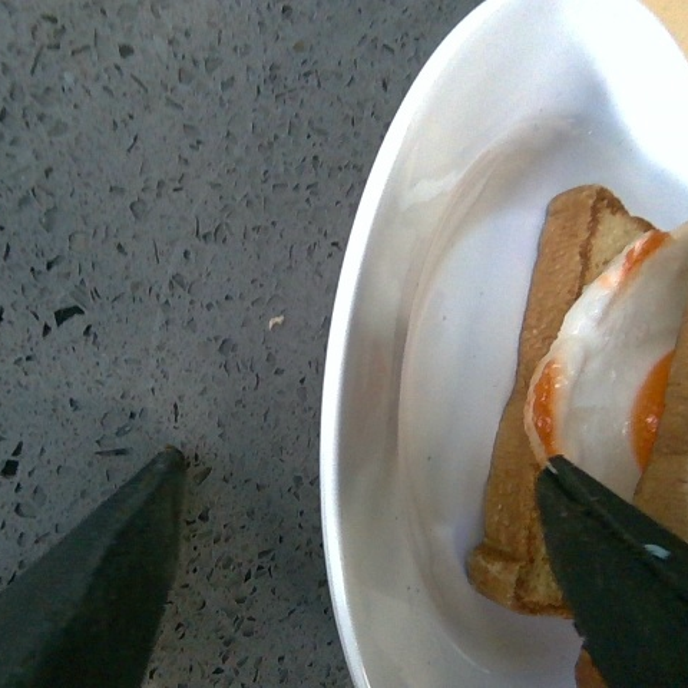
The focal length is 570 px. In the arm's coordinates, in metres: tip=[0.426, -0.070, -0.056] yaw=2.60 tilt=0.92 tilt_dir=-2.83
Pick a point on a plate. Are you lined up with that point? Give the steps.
Plate: pixel (543, 96)
Spot straight below the gripper: (353, 472)
Gap right in the image ~ 0.043 m
Gap up in the image ~ 0.083 m
Image right, in the arm's axes = (cos(yaw), sin(yaw)) = (cos(2.60), sin(2.60)) = (-0.857, 0.516)
Image up, in the arm's axes = (-sin(yaw), cos(yaw)) = (-0.516, -0.857)
Move = gap right * image right + gap up * image up = 0.043 * (-0.857, 0.516) + 0.083 * (-0.516, -0.857) = (-0.080, -0.049) m
Goal = tip + move = (0.426, -0.070) + (-0.080, -0.049) = (0.346, -0.119) m
Distance to move = sqrt((-0.080)**2 + (-0.049)**2) = 0.094 m
Lined up (within 0.02 m)? 0.094 >= 0.02, so no
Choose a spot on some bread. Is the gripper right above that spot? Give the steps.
Bread: pixel (588, 225)
Spot straight below the gripper: (353, 472)
Gap right in the image ~ 0.075 m
Gap up in the image ~ 0.061 m
Image right, in the arm's axes = (cos(yaw), sin(yaw)) = (cos(2.60), sin(2.60)) = (-0.857, 0.516)
Image up, in the arm's axes = (-sin(yaw), cos(yaw)) = (-0.516, -0.857)
Move = gap right * image right + gap up * image up = 0.075 * (-0.857, 0.516) + 0.061 * (-0.516, -0.857) = (-0.096, -0.014) m
Goal = tip + move = (0.426, -0.070) + (-0.096, -0.014) = (0.330, -0.084) m
Distance to move = sqrt((-0.096)**2 + (-0.014)**2) = 0.097 m
Lined up (within 0.02 m)? 0.097 >= 0.02, so no
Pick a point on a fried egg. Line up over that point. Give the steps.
Fried egg: pixel (595, 397)
Spot straight below the gripper: (353, 472)
Gap right in the image ~ 0.066 m
Gap up in the image ~ 0.016 m
Image right, in the arm's axes = (cos(yaw), sin(yaw)) = (cos(2.60), sin(2.60)) = (-0.857, 0.516)
Image up, in the arm's axes = (-sin(yaw), cos(yaw)) = (-0.516, -0.857)
Move = gap right * image right + gap up * image up = 0.066 * (-0.857, 0.516) + 0.016 * (-0.516, -0.857) = (-0.065, 0.020) m
Goal = tip + move = (0.426, -0.070) + (-0.065, 0.020) = (0.361, -0.050) m
Distance to move = sqrt((-0.065)**2 + 0.020**2) = 0.068 m
Lined up already (within 0.02 m)? 0.068 >= 0.02, so no
